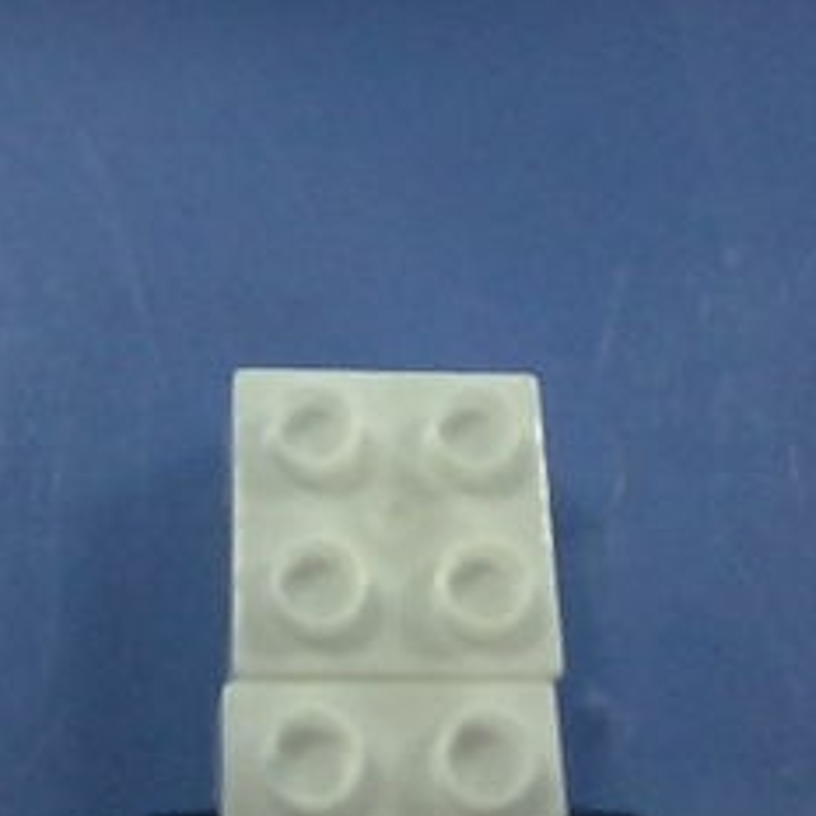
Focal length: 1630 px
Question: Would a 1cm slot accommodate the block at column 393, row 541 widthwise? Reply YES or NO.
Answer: NO

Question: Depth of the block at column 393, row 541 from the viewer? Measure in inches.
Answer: 6.3

